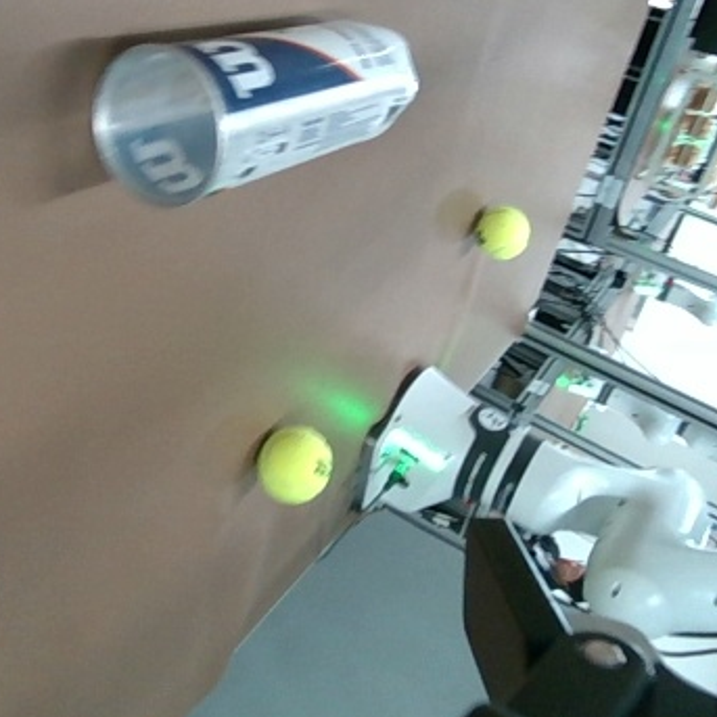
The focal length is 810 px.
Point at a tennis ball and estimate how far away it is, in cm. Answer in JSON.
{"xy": [297, 454], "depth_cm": 72.0}
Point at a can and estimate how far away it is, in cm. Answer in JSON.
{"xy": [195, 120], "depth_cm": 37.8}
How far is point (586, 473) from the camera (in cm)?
100.2
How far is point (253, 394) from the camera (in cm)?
68.6
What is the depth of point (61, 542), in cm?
52.6
